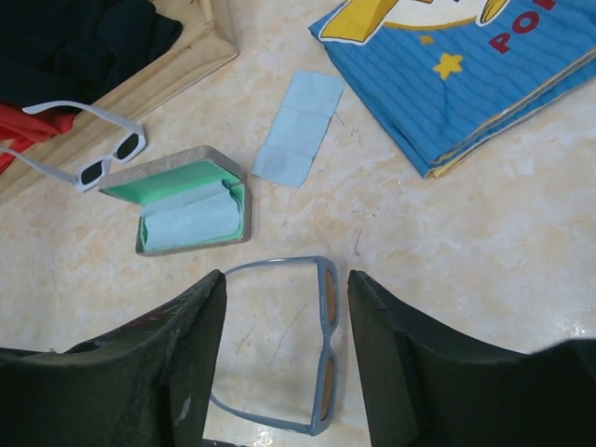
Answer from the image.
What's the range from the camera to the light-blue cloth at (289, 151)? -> 41.1 centimetres
